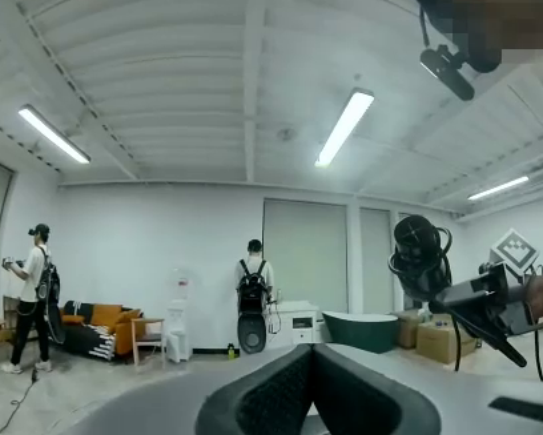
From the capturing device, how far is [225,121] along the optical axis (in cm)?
230.8

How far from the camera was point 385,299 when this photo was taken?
10.788 ft

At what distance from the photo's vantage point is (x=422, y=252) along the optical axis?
19.2 centimetres

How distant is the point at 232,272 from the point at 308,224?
5.128 feet

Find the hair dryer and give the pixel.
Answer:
(418, 253)

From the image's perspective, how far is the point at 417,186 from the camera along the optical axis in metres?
3.348

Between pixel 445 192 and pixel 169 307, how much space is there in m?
5.296

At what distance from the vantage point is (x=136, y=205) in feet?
10.936

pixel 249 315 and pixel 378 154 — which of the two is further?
pixel 378 154

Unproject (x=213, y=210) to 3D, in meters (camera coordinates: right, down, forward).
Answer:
(-0.980, -0.120, 3.432)

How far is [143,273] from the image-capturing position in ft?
9.901

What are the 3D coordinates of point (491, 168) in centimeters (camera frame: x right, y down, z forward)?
(354.1, -98.5, 209.7)

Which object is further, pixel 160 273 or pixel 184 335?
pixel 160 273

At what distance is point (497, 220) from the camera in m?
2.903

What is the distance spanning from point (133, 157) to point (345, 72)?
3.169 metres

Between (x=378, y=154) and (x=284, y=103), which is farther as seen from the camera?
(x=378, y=154)

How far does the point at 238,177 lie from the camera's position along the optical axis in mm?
3385

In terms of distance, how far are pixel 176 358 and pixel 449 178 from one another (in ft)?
17.678
